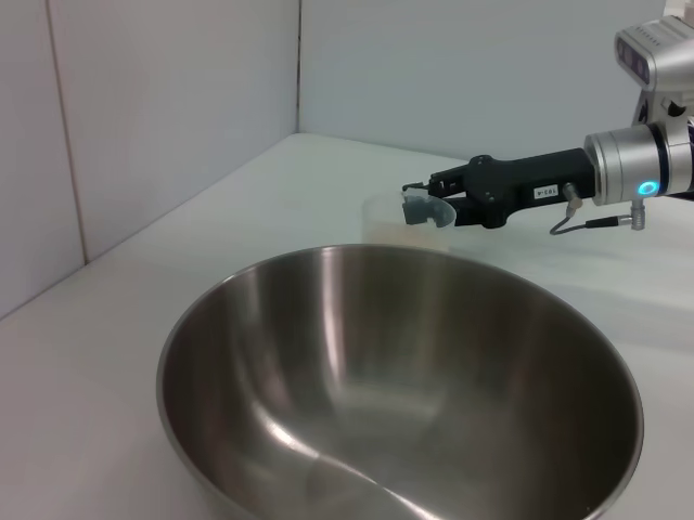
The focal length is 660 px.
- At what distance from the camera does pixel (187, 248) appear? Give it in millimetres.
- 577 millimetres
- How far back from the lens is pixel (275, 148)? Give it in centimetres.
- 80.8 centimetres
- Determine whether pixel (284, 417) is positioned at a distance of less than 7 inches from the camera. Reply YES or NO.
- NO
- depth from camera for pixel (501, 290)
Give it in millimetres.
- 376 millimetres
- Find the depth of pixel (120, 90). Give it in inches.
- 21.0 inches
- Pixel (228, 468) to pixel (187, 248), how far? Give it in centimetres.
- 28.1 centimetres
